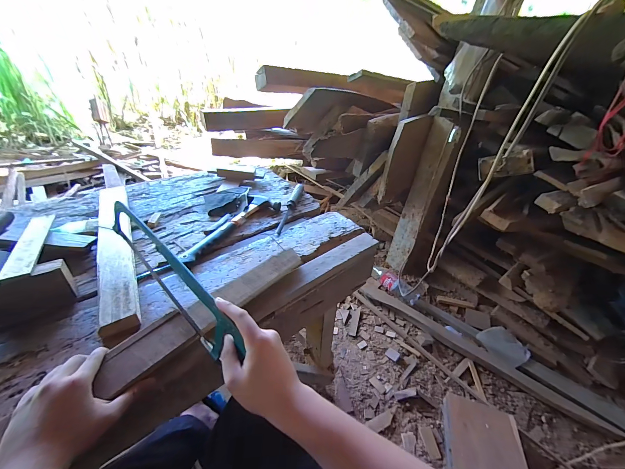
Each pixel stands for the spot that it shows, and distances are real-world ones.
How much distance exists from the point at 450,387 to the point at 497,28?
121.7 cm

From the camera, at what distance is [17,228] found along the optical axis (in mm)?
606

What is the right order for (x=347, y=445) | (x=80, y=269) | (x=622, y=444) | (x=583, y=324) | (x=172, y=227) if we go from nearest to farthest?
(x=347, y=445) < (x=80, y=269) < (x=172, y=227) < (x=622, y=444) < (x=583, y=324)

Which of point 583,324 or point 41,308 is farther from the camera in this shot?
point 583,324

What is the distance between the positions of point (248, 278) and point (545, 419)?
1.355m

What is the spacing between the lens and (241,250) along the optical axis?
0.636 m

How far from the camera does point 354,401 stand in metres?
1.029

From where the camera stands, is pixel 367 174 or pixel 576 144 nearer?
pixel 576 144

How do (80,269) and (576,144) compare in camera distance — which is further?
(576,144)

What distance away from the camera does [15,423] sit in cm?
30.4

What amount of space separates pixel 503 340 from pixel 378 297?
0.586 metres

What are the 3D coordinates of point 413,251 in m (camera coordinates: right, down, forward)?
(0.547, 0.094, 1.441)

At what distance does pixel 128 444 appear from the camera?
0.408 metres

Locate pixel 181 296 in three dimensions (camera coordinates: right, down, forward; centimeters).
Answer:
(-25.7, 12.2, 51.9)

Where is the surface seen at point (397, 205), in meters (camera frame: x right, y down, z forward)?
(0.588, -0.203, 1.837)

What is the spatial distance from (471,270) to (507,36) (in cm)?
116.0

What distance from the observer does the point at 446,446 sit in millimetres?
930

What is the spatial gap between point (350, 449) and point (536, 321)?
149.3 centimetres

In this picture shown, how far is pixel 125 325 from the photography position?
443mm

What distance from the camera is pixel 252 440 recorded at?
43.9cm

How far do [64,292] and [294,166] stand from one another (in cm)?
246.6

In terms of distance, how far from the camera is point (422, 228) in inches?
54.12

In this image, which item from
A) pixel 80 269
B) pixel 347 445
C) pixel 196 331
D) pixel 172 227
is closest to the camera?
pixel 347 445
